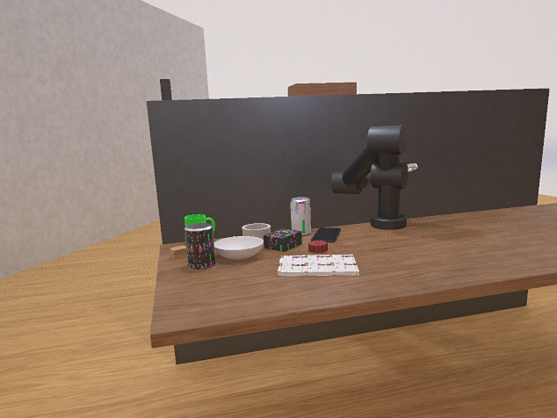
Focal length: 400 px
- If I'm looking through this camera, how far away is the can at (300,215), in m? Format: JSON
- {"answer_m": 1.31}
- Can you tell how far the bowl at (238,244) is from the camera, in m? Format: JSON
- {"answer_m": 1.19}
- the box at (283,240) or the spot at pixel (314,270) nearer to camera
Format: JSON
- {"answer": "spot at pixel (314,270)"}
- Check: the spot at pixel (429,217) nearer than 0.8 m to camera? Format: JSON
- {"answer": false}
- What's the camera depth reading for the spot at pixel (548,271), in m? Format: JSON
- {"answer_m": 0.93}
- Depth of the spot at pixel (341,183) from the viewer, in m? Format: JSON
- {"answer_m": 1.58}
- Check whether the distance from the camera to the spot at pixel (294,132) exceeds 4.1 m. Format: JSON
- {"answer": false}
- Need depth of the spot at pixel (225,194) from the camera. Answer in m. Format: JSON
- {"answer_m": 1.68}
